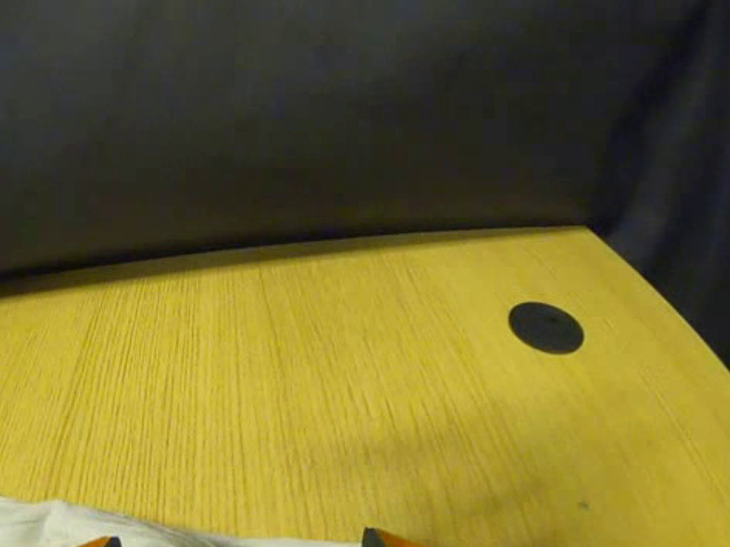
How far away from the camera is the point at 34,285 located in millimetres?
343

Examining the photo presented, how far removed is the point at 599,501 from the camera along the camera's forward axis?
8.42 inches

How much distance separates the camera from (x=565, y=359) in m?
0.307

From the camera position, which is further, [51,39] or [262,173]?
[262,173]

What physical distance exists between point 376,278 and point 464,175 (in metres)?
0.131

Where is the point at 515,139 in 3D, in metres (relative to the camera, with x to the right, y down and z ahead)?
(0.134, -0.131, 0.404)

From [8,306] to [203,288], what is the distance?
0.161 meters

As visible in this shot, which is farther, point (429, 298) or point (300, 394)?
point (429, 298)

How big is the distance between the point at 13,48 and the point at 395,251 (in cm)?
33.3

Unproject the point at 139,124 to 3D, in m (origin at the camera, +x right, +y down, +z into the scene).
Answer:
(-0.146, -0.122, 0.306)

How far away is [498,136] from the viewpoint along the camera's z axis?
0.398 meters

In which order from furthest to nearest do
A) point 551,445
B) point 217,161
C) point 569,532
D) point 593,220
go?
point 593,220 → point 217,161 → point 551,445 → point 569,532

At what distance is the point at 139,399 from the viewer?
25.3 centimetres

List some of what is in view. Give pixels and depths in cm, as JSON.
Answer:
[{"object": "table", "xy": [268, 393], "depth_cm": 26.7}]

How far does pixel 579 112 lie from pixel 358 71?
0.213 metres

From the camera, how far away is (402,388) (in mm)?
277

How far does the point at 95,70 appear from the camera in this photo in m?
0.272

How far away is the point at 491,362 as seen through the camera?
11.82 inches
